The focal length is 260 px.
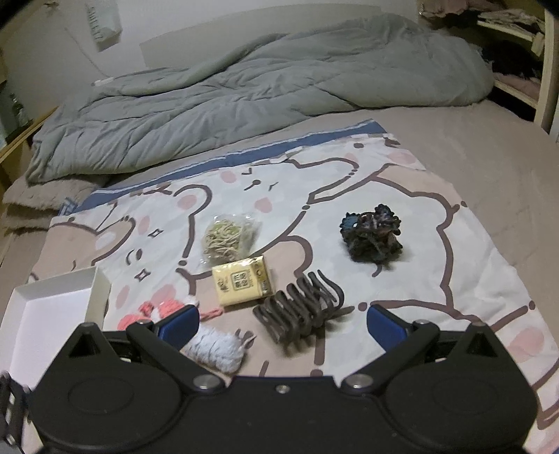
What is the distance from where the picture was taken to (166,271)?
0.392 metres

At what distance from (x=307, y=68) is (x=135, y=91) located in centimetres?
63.4

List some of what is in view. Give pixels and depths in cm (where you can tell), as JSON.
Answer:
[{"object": "wooden shelf", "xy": [548, 70]}, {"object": "scrunchie", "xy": [372, 234], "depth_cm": 30.9}, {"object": "open white box", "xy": [52, 307]}, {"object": "cartoon-print cloth", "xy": [402, 279], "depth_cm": 31.4}, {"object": "grey duvet", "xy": [245, 94], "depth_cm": 68.6}]

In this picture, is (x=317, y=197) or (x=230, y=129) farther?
(x=230, y=129)

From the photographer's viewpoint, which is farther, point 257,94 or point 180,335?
point 257,94

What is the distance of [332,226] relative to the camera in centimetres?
40.1

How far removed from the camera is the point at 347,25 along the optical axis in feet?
2.445

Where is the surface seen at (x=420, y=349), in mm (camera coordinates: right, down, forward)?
(42, 33, 68)

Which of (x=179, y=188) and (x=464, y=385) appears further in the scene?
(x=179, y=188)

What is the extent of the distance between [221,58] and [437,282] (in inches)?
40.54

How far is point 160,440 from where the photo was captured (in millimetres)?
35

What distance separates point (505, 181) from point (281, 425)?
2.090 feet

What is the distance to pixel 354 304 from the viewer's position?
0.306 metres

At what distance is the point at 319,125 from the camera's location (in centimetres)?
66.5

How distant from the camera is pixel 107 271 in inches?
16.60

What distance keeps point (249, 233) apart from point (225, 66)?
82.4cm

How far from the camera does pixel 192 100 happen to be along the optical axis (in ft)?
2.364

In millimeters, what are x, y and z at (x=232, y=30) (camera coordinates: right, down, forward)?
(-224, -913, 825)
